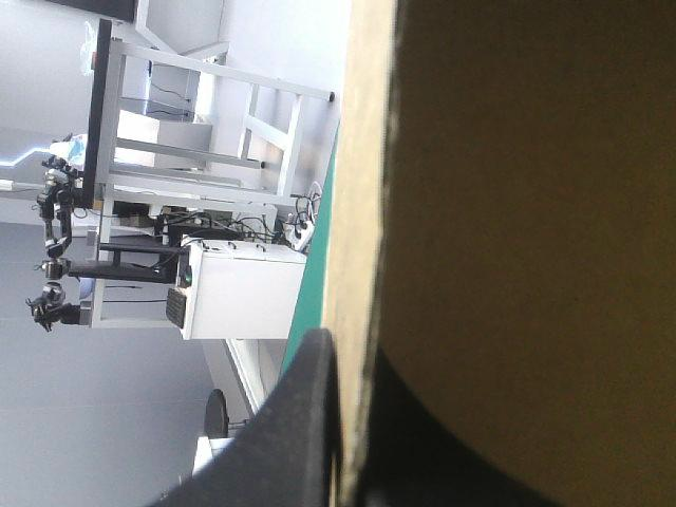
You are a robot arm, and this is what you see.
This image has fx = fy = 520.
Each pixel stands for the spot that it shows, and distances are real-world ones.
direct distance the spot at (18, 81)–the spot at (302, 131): 232 cm
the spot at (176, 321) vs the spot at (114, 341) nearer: the spot at (176, 321)
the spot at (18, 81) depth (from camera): 374 cm
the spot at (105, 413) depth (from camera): 279 cm
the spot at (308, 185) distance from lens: 269 cm
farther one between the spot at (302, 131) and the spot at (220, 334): the spot at (302, 131)
